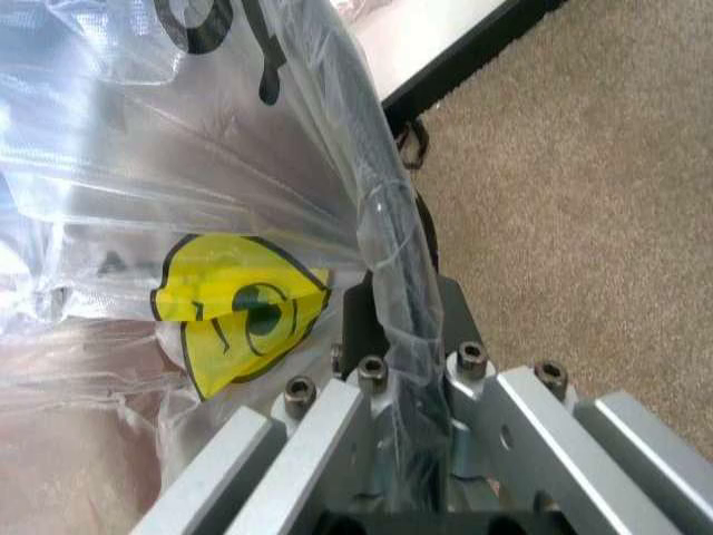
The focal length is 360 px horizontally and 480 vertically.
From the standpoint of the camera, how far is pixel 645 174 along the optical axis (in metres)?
0.37

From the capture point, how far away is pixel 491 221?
1.413 ft

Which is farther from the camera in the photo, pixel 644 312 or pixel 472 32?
pixel 472 32

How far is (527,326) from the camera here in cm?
38.5

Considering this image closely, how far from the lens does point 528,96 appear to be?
0.44 metres

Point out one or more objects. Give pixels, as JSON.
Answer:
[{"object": "garbage bag", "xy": [146, 167]}]

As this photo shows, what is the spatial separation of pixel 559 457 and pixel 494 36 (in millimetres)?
491

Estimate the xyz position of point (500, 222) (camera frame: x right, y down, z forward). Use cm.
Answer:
(17.4, -4.2, 42.5)

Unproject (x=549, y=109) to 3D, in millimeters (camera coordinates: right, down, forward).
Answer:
(234, -144, 428)

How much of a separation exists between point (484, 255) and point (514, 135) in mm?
121

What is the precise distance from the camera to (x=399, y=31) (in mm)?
434

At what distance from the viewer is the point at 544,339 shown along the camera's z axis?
375 millimetres

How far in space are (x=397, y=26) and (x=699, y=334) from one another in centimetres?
38.0

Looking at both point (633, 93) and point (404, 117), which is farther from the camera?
point (404, 117)

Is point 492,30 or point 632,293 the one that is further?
point 492,30

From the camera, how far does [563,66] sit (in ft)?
1.42

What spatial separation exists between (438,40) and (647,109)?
236mm

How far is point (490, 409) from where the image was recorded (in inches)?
3.29
